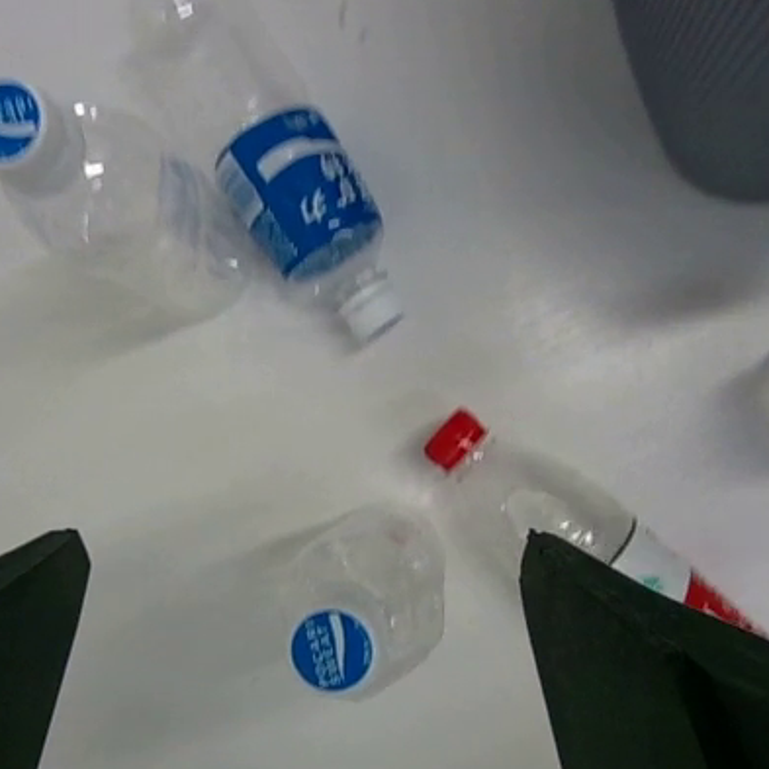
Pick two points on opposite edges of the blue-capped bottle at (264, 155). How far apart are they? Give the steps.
Real span ≈ 6.1 cm
Opposite edges: (220, 185), (323, 118)
Span in the image = sqrt((323 - 220)^2 + (185 - 118)^2) = 123 px
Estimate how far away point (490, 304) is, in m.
0.419
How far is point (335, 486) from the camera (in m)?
0.437
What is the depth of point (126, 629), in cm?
46.0
